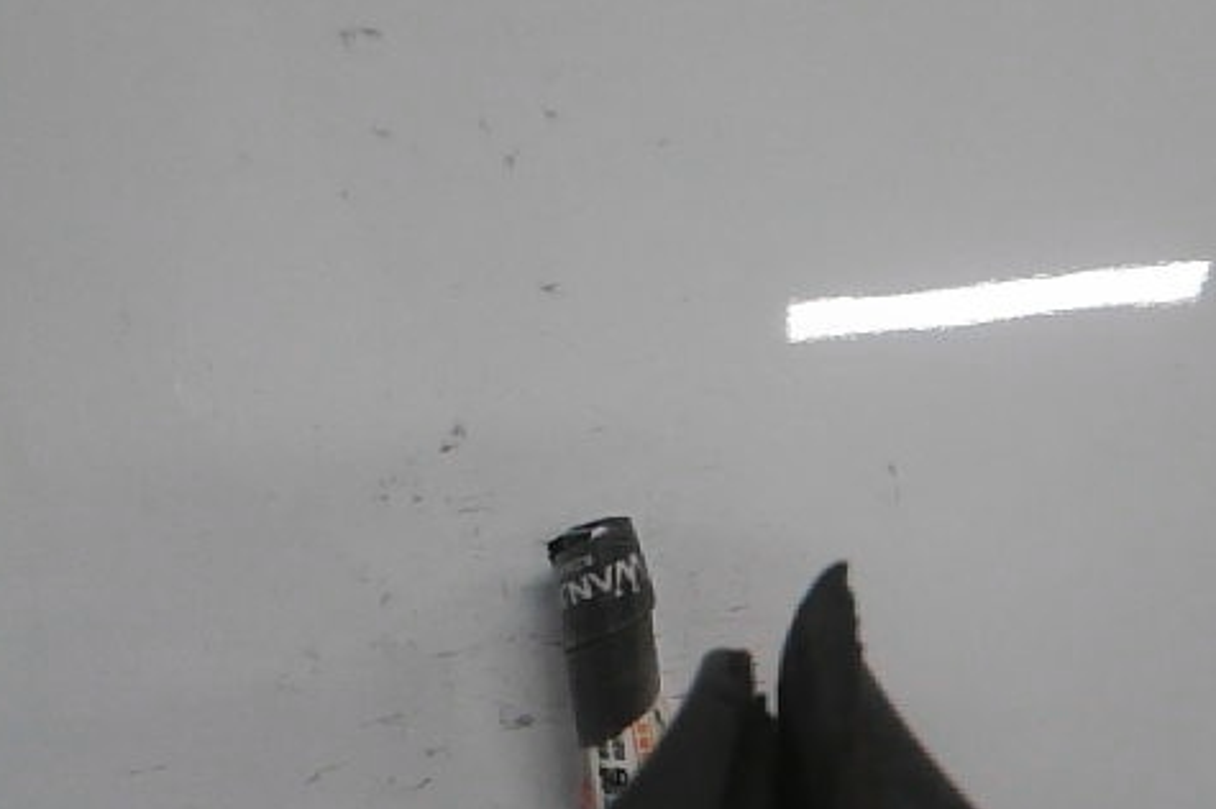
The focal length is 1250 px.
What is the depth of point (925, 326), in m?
0.29
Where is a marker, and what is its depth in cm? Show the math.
Pixel: (608, 595)
Opposite edges: (570, 672), (657, 662)
Size in pixels = sqrt((657 - 570)**2 + (672 - 662)**2) = 88 px
True size ~ 1.8 cm
Distance = focal length * true size / size in pixels = 1250 * 1.8 / 88 = 25.6 cm
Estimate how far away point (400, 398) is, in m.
0.29
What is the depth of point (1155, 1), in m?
0.29
